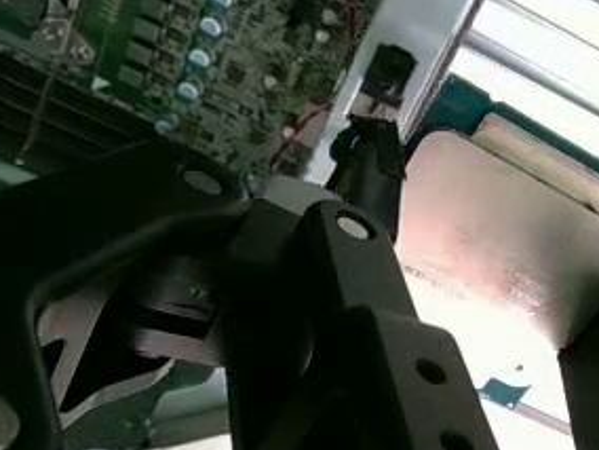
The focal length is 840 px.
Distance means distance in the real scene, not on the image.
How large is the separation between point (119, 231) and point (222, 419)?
0.532 ft

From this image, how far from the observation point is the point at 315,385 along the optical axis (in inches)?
3.77

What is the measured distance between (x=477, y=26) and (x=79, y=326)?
10.87 inches

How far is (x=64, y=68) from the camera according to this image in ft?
1.197

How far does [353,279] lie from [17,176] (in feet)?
1.042

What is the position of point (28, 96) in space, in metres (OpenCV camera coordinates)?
(-0.110, -0.052, 0.373)

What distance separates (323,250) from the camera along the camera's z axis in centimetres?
10.8

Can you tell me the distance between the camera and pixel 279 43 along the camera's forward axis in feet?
1.119

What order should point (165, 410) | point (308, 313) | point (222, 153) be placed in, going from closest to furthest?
point (308, 313), point (165, 410), point (222, 153)

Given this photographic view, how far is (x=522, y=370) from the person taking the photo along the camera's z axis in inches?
6.18

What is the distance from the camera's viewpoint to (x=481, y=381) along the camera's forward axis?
15.9 centimetres

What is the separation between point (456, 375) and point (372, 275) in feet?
0.070

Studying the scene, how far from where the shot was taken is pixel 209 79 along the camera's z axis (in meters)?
0.354

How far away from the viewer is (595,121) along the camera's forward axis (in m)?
0.346

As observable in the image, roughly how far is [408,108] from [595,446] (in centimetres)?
8.5

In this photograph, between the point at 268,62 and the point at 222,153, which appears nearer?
the point at 268,62

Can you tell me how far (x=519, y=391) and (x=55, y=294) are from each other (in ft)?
0.334

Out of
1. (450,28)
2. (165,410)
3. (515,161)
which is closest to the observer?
(515,161)

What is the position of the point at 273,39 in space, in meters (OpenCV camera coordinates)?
(-0.009, -0.073, 0.341)

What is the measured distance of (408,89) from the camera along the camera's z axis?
183 mm

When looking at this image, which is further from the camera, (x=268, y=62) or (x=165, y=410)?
(x=268, y=62)

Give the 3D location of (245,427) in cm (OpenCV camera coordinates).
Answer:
(-0.7, 2.6, 11.0)

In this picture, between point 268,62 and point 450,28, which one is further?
point 268,62
